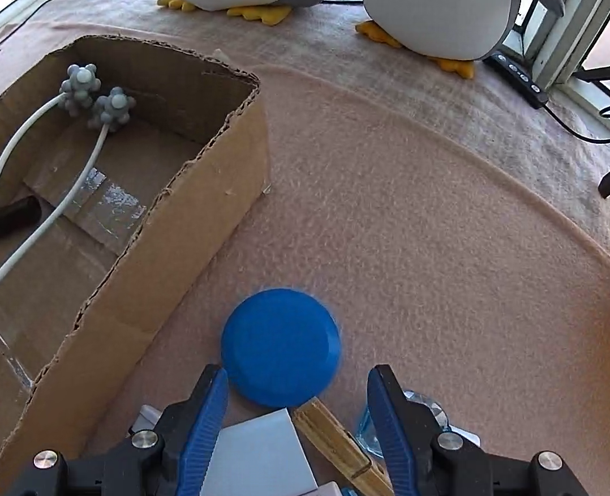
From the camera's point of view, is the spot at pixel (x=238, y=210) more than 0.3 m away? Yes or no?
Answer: no
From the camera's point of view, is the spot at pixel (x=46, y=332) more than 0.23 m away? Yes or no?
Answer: no
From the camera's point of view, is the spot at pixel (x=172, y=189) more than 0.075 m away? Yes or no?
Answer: yes
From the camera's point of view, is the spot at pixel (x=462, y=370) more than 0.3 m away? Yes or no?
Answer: no
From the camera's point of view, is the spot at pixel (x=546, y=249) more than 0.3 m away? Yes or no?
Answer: no
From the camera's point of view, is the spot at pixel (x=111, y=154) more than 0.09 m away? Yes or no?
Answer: yes
